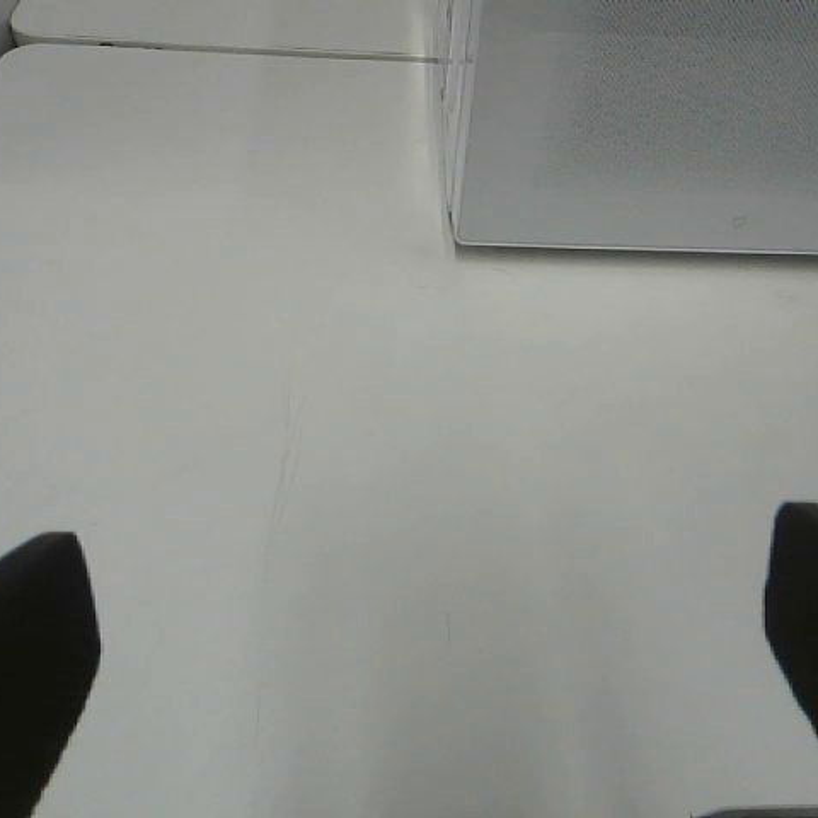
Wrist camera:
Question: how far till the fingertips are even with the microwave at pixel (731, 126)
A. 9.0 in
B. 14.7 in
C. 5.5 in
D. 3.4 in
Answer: B. 14.7 in

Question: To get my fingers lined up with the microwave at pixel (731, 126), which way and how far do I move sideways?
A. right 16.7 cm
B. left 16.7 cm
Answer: A. right 16.7 cm

